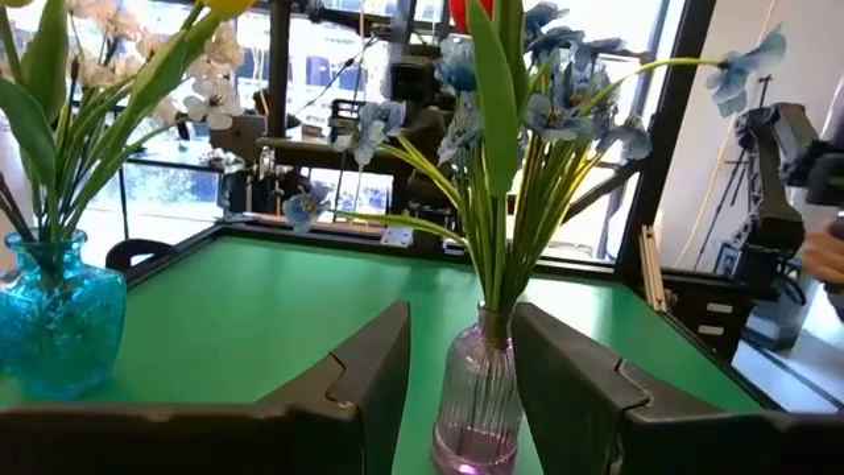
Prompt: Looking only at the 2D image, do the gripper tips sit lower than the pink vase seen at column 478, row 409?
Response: no

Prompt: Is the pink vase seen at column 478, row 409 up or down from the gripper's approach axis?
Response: down

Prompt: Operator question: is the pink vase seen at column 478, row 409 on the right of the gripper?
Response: yes

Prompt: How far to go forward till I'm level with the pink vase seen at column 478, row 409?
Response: about 14.0 cm

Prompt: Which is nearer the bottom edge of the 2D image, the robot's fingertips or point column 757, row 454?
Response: point column 757, row 454

